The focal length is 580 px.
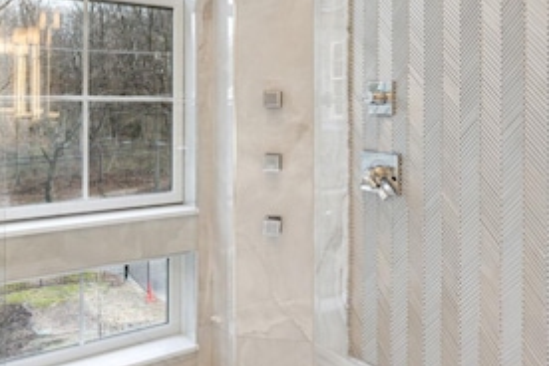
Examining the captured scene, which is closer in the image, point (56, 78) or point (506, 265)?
point (506, 265)

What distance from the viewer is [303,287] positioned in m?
2.73

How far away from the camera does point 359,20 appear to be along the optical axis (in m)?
2.33

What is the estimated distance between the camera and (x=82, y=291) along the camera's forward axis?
2.70 metres

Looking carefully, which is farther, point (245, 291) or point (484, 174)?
point (245, 291)

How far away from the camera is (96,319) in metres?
2.79

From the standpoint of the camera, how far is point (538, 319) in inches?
71.3

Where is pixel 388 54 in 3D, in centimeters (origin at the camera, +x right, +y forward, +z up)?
(45, 221, 51)

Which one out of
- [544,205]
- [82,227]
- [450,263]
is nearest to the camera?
[544,205]

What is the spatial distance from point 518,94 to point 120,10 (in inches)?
68.1

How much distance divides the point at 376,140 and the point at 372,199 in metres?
0.25

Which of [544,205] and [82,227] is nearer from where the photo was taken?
[544,205]

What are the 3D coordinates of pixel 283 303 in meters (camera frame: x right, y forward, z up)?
(0.05, 2.77, -0.54)

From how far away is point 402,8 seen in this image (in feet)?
6.98

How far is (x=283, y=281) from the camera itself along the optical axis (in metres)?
2.75

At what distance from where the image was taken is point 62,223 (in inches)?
99.7

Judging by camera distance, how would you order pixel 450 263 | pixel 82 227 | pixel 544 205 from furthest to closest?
pixel 82 227, pixel 450 263, pixel 544 205

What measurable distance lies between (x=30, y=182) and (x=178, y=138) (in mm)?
675

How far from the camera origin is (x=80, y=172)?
2564mm

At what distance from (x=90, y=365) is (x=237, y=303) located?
27.3 inches

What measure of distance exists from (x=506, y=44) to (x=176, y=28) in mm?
1559

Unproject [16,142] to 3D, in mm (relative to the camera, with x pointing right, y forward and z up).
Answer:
(-1025, 2384, 175)

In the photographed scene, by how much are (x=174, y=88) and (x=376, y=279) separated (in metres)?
1.28
